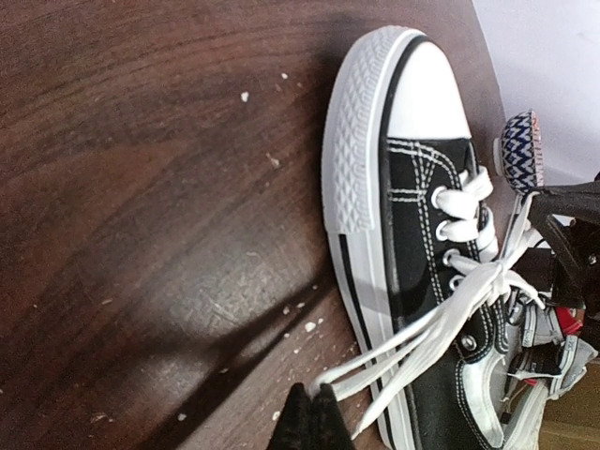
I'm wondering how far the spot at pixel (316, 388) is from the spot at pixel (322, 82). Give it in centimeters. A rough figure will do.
I'd say 12 centimeters.
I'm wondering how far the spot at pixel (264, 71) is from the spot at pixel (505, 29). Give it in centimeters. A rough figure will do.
I'd say 47 centimeters.
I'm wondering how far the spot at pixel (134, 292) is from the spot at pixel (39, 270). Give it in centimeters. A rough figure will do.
I'd say 3 centimeters.
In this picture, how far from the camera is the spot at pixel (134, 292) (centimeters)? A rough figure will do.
Looks like 8 centimeters.
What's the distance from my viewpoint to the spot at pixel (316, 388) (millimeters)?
89 millimeters from the camera.
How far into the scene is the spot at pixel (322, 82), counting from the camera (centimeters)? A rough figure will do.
The camera is 13 centimeters from the spot at pixel (322, 82).
